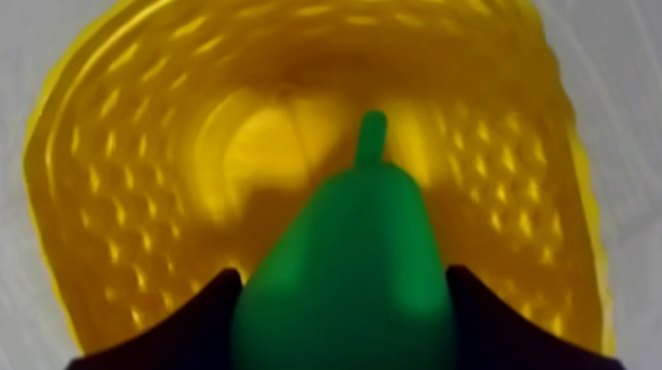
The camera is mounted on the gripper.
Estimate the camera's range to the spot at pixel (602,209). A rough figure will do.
22 cm.
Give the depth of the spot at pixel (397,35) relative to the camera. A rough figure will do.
17 cm.
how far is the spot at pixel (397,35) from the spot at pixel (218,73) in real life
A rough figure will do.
8 cm.
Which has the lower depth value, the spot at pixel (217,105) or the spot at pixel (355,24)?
The spot at pixel (355,24).
